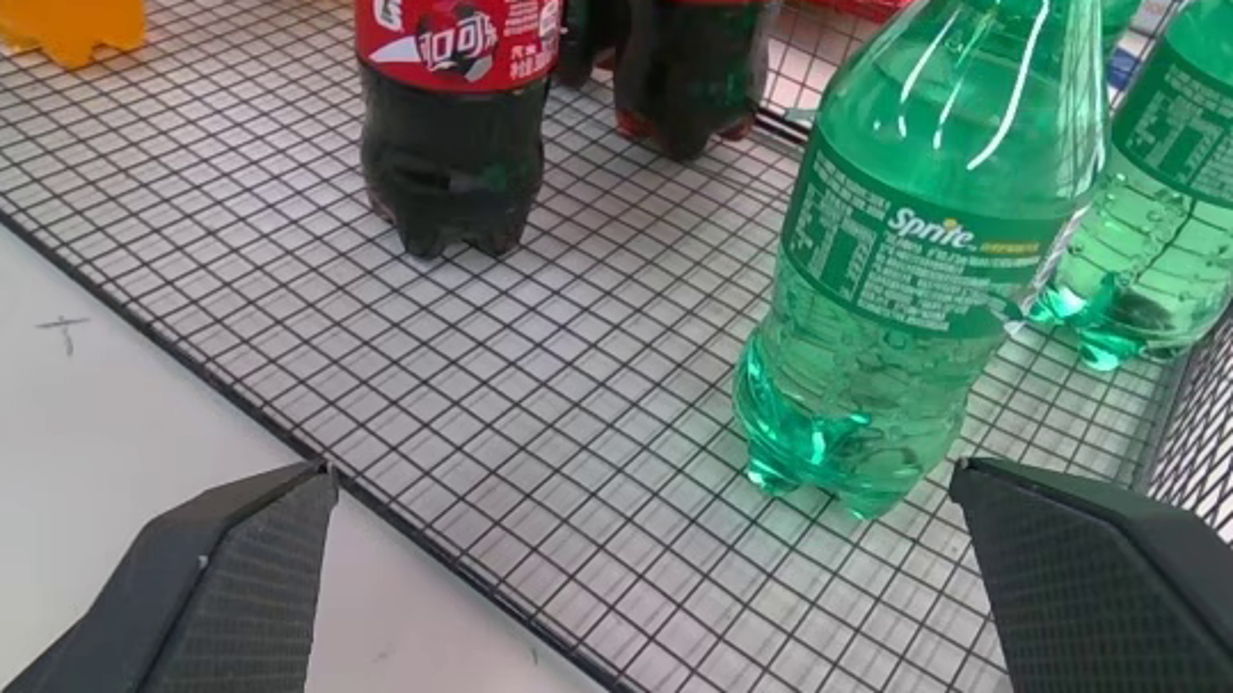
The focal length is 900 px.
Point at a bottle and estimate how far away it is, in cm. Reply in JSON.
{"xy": [952, 161], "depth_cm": 18.0}
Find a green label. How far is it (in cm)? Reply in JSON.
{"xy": [1215, 145], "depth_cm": 25.6}
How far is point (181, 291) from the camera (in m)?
0.292
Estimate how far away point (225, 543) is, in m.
0.073
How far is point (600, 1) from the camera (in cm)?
36.3
